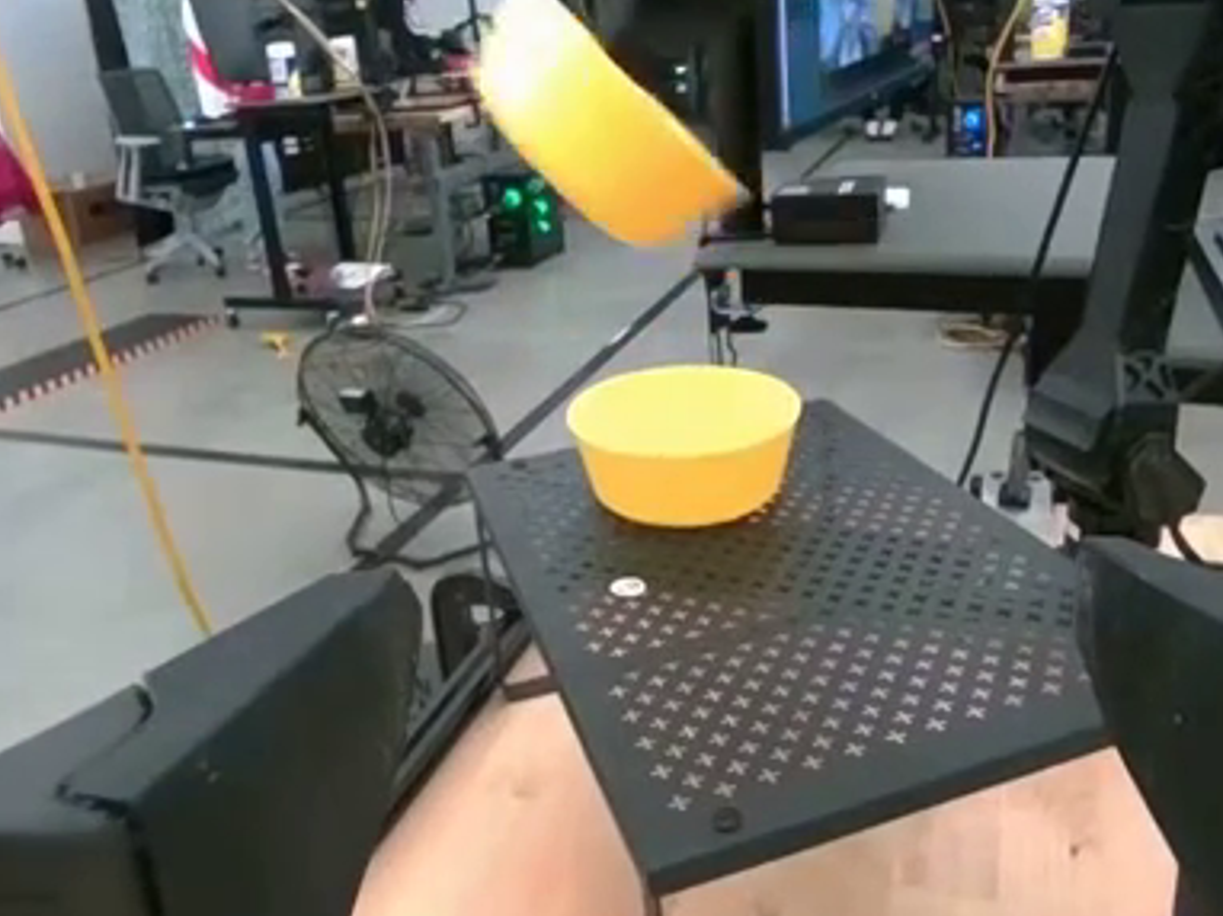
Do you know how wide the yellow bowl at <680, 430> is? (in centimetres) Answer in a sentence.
Edge to edge, the yellow bowl at <680, 430> spans 9.9cm.

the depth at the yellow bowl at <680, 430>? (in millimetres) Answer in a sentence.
The yellow bowl at <680, 430> lies at roughly 488mm from the camera.

